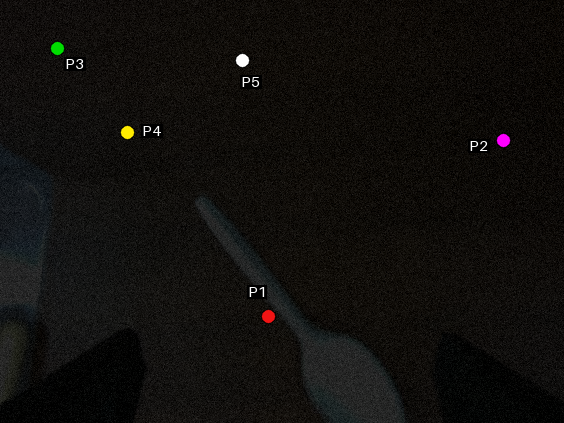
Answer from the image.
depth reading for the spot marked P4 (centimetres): 25.1
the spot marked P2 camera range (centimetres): 22.0
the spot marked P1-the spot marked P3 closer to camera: spot marked P1
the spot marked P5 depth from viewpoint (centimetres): 25.4
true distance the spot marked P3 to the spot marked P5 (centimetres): 13.8
